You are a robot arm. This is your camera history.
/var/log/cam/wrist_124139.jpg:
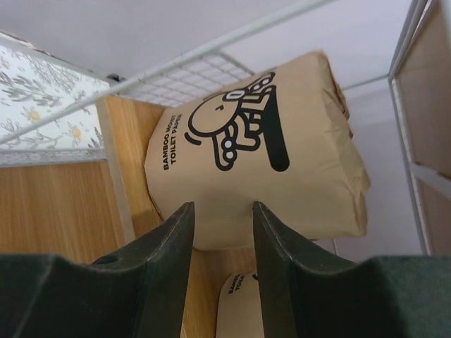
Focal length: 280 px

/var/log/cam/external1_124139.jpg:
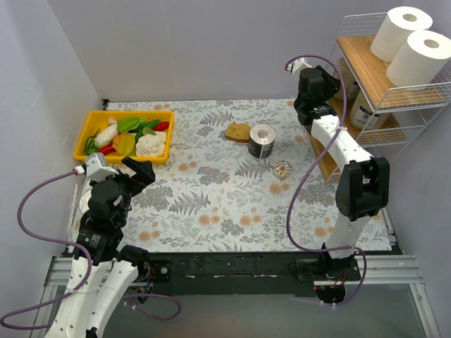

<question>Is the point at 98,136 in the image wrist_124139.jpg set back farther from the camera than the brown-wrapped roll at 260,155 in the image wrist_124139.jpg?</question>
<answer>Yep.</answer>
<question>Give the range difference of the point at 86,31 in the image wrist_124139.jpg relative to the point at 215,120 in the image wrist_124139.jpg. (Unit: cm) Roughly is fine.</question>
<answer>22</answer>
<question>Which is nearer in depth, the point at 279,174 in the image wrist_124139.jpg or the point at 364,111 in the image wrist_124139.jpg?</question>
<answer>point at 279,174 in the image wrist_124139.jpg</answer>
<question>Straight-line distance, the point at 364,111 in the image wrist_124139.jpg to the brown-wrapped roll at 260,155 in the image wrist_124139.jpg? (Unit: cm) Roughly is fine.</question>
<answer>24</answer>
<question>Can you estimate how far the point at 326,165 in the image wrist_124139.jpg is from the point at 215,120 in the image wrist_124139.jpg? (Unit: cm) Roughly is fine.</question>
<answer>7</answer>
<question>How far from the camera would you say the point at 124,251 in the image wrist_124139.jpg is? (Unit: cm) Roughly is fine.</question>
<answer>8</answer>
